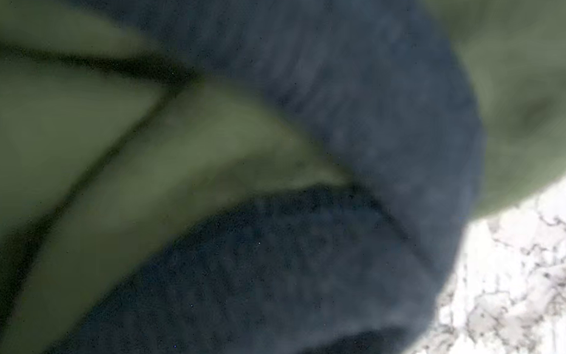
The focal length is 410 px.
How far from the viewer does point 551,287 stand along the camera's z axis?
0.433 ft

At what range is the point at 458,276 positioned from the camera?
123 mm

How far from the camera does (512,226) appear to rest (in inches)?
5.04

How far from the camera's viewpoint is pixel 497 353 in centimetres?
12.7

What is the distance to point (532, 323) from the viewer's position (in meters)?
0.13
